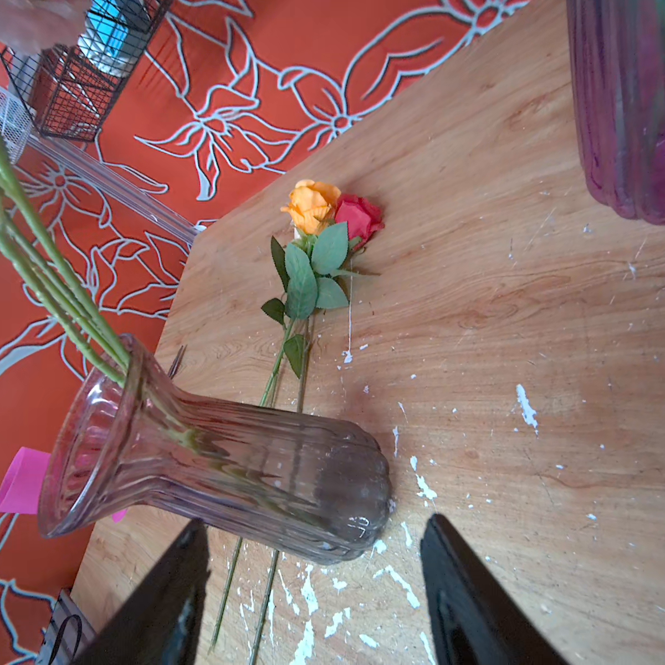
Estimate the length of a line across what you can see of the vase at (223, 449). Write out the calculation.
True size: about 22.2 cm
Edges: (60, 433), (388, 466)
Apparent size = sqrt((388 - 60)^2 + (466 - 433)^2) = 330 px
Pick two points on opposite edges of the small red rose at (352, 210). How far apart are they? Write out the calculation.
True size: about 5.2 cm
Edges: (341, 196), (373, 234)
Apparent size = sqrt((373 - 341)^2 + (234 - 196)^2) = 50 px
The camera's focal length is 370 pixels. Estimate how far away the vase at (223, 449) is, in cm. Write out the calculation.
Distance = focal length * true size / apparent size = 370 * 22.2 / 330 = 24.9 cm
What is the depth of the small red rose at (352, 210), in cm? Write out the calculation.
Distance = focal length * true size / apparent size = 370 * 5.2 / 50 = 38.5 cm
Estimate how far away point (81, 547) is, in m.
0.702
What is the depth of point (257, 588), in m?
0.351
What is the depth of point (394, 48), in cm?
49.3
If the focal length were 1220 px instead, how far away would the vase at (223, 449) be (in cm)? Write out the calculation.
Distance = focal length * true size / apparent size = 1220 * 22.2 / 330 = 82.1 cm
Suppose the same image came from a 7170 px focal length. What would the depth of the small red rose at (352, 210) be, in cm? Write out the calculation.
Distance = focal length * true size / apparent size = 7170 * 5.2 / 50 = 745.7 cm
